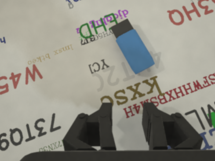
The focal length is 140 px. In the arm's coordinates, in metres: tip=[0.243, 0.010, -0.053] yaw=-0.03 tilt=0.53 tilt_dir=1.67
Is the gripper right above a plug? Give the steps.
Plug: at (132, 46)
Where the gripper would land: (127, 111)
Gap right in the picture ≈ 0.005 m
Gap up in the picture ≈ 0.060 m
Picture right, in the arm's axes = (cos(yaw), sin(yaw)) = (cos(-0.03), sin(-0.03)) = (1.000, -0.030)
Picture up, in the arm's axes = (-sin(yaw), cos(yaw)) = (0.030, 1.000)
Move = gap right * picture right + gap up * picture up = 0.005 * (1.000, -0.030) + 0.060 * (0.030, 1.000) = (0.007, 0.060) m
Goal = tip + move = (0.243, 0.010) + (0.007, 0.060) = (0.250, 0.070) m
Length of the move = sqrt(0.007^2 + 0.060^2) = 0.060 m
Lined up (within 0.02 m)? 0.060 >= 0.02, so no
